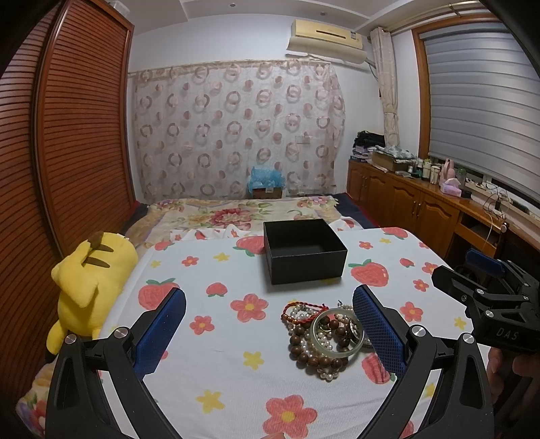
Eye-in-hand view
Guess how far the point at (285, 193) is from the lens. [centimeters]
231.0 centimeters

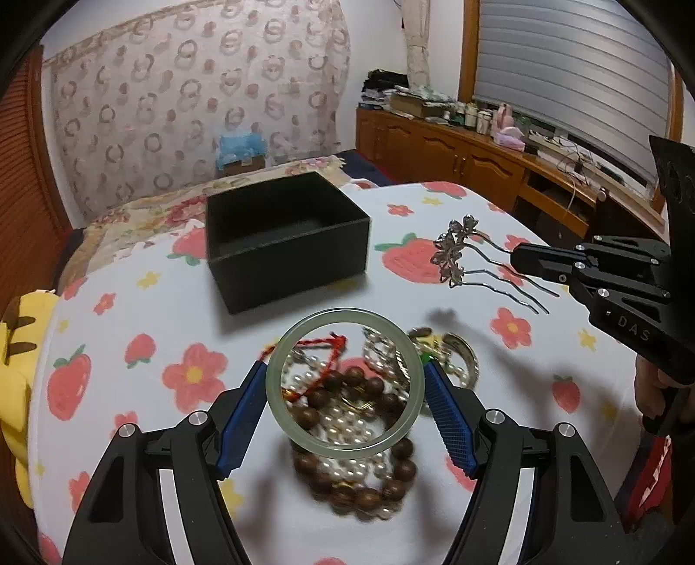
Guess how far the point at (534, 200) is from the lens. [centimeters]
96.5 centimeters

